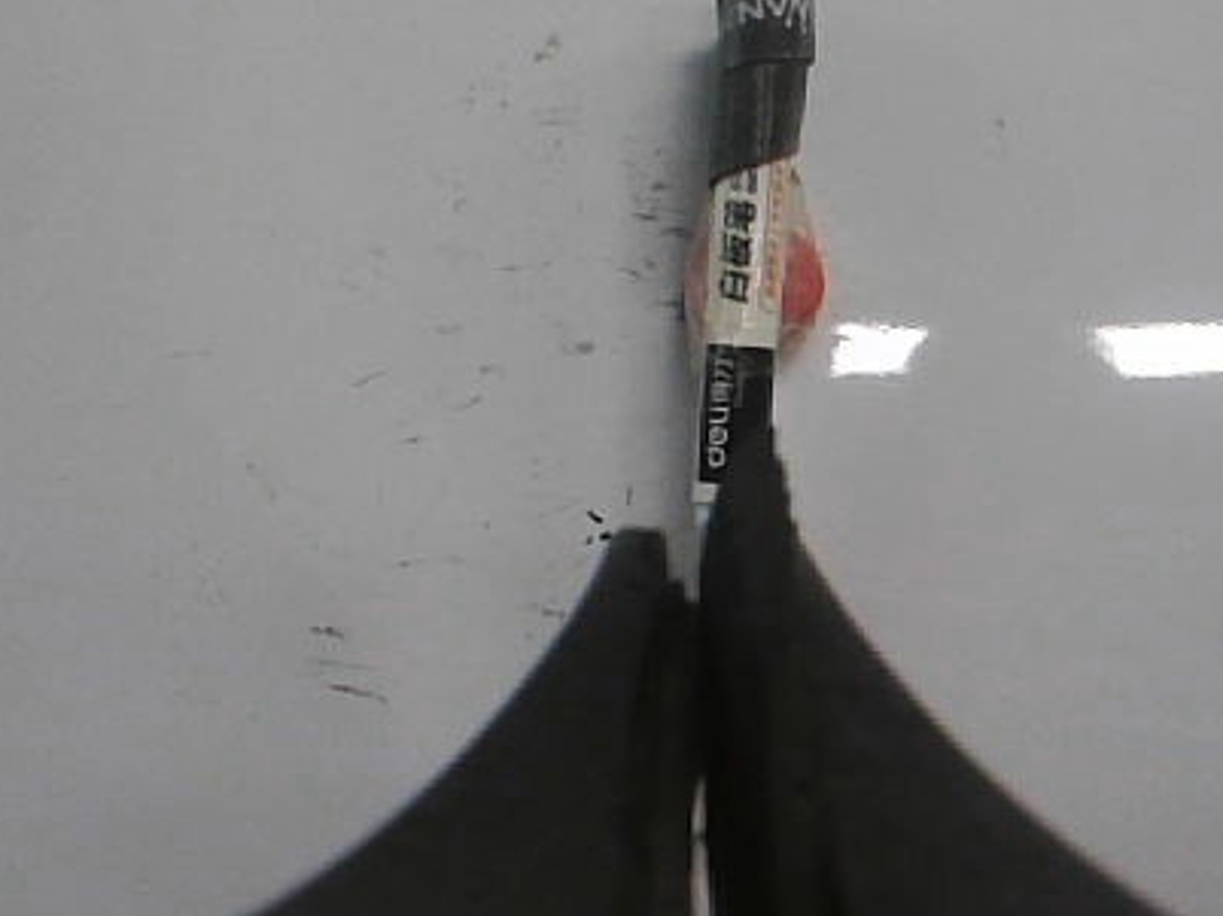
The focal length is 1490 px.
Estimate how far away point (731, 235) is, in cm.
26.8
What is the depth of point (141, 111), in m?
0.333
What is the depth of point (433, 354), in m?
0.328
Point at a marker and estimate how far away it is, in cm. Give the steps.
Location: (765, 16)
Edges: (707, 239), (789, 244)
Apparent size = sqrt((789 - 707)^2 + (244 - 239)^2) = 82 px
Actual size ≈ 1.5 cm
Depth = focal length * actual size / apparent size = 1490 * 1.5 / 82 = 27.3 cm
